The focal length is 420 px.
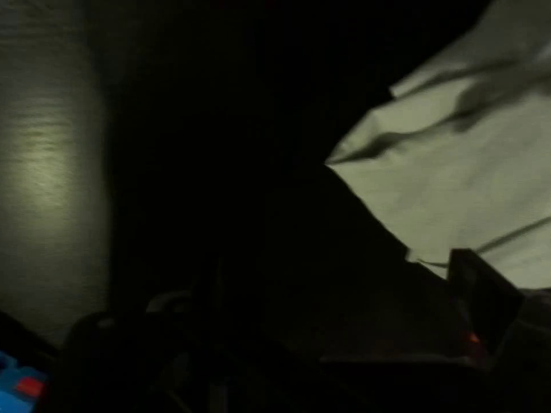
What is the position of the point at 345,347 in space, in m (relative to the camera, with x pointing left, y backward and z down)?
(-0.083, -0.504, 0.168)

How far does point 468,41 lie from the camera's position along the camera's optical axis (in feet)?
0.735

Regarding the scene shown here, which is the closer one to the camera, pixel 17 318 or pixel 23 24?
pixel 23 24

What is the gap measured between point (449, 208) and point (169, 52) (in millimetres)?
228

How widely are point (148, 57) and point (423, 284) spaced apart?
342mm

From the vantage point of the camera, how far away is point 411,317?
47.9 cm

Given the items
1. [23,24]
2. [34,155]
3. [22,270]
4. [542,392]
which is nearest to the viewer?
[542,392]

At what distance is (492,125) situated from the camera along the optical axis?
27.0cm

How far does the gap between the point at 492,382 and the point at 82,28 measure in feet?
0.637

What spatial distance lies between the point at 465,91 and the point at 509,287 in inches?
6.05

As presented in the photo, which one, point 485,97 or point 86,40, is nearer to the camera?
point 86,40

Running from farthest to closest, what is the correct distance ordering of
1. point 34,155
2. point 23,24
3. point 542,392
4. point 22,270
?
point 22,270
point 34,155
point 23,24
point 542,392

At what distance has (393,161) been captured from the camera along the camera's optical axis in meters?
0.275

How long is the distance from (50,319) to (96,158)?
0.186 metres

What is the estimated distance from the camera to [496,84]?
0.250 m

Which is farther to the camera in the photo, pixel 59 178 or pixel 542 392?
pixel 59 178

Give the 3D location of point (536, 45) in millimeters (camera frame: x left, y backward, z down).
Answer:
(-140, -233, -87)

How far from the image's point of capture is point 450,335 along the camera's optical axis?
1.799 feet

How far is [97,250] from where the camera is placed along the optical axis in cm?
29.1

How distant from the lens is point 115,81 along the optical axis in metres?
0.202

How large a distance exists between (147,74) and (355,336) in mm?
389

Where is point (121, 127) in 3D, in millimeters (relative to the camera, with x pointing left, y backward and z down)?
(82, -222, -42)

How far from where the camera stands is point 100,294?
0.331m
